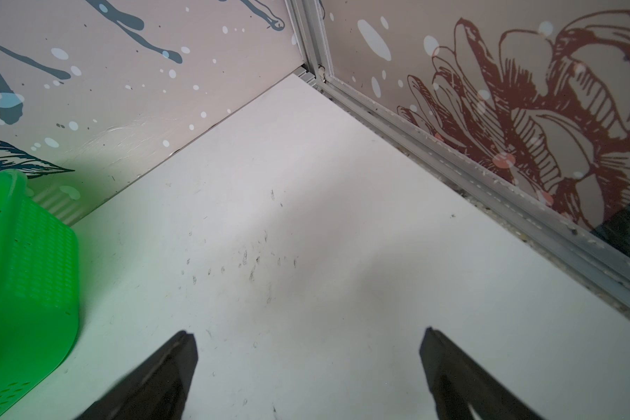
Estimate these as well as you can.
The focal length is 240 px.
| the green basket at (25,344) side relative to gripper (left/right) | left |
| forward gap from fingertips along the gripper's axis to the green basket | 0.071 m |
